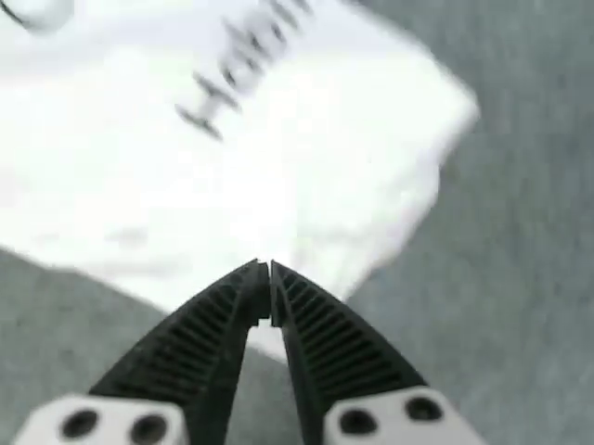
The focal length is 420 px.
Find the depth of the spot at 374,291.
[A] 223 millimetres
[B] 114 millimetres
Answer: [A]
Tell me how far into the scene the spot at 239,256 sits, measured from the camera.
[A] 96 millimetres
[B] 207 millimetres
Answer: [B]
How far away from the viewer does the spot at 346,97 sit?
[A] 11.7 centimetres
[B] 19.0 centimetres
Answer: [B]
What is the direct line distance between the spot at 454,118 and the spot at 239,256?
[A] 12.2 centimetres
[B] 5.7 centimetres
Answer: [A]
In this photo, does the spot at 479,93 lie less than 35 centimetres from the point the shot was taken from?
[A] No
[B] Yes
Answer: [B]
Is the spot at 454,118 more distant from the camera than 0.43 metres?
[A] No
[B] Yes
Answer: [A]
